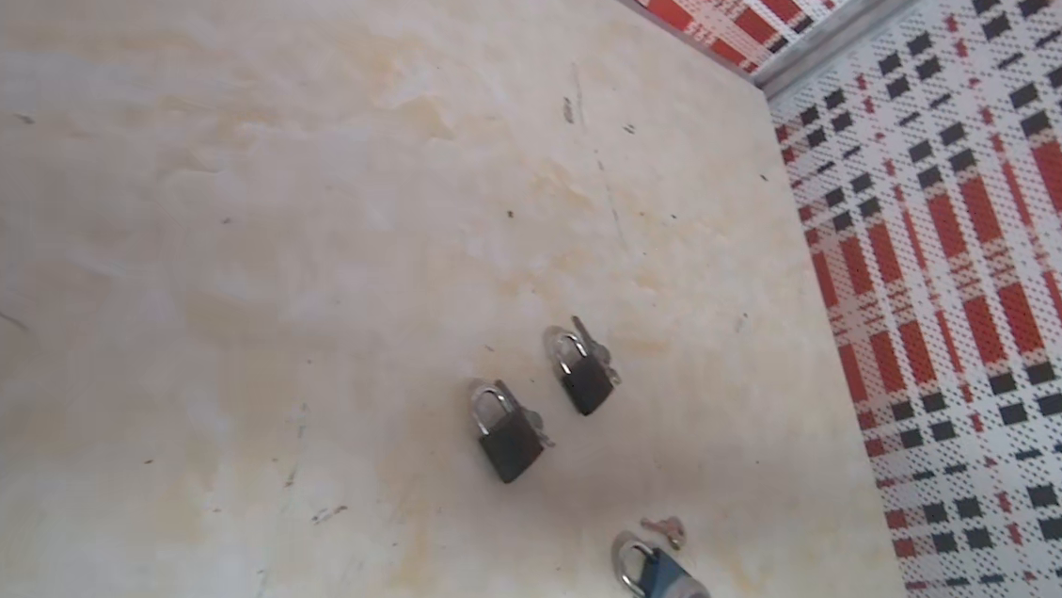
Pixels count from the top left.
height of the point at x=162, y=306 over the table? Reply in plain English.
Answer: The point at x=162, y=306 is 0.0 centimetres above the table.
